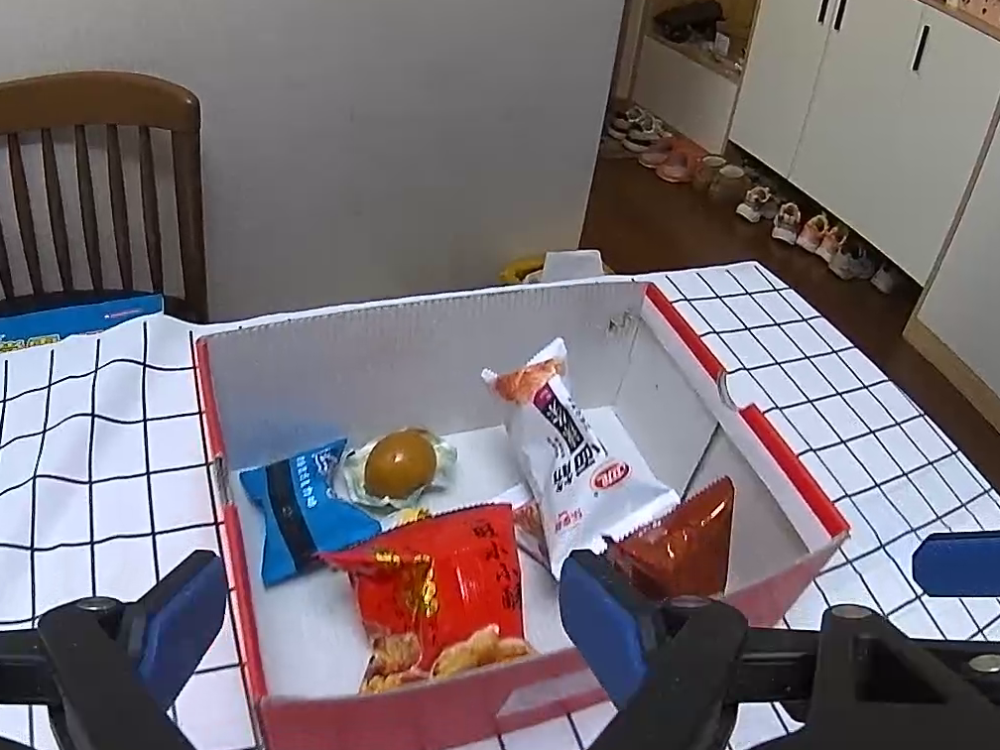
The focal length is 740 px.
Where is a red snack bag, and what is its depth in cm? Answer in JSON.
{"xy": [442, 587], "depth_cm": 32.3}
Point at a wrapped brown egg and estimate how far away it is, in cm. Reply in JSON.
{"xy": [398, 462], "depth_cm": 42.5}
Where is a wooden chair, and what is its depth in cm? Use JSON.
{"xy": [72, 192], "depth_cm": 103.7}
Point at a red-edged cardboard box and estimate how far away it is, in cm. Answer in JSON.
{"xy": [778, 448], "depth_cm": 34.2}
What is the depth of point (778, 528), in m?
0.34
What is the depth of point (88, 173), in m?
1.01
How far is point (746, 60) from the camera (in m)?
2.23
